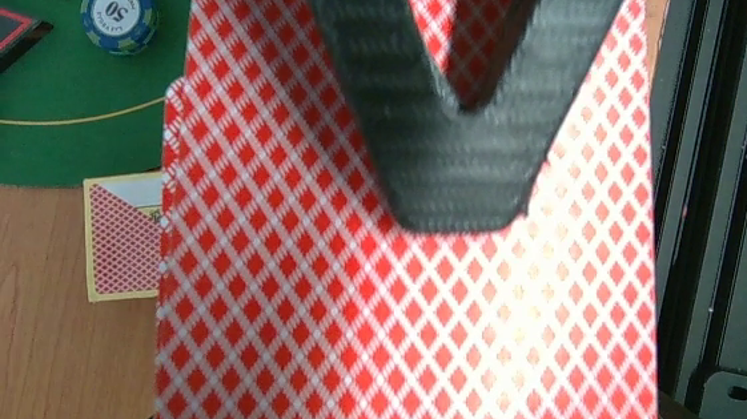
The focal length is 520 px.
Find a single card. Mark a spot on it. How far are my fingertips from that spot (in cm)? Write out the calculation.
Where the fingertips would meet: pixel (425, 400), depth ≈ 9.5 cm
Single card: pixel (123, 234), depth ≈ 26.7 cm
Ahead = object depth - fingertip depth = 26.7 - 9.5 = 17.2 cm
Right of the fingertips ≈ -15.5 cm
Down from the fingertips ≈ -2.3 cm
Total distance = √(ahead² + right² + down²) = √(17.2² + (-15.5)² + (-2.3)²) = 23.3 cm
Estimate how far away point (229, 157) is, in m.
0.064
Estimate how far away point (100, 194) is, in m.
0.269
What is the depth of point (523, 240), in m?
0.067
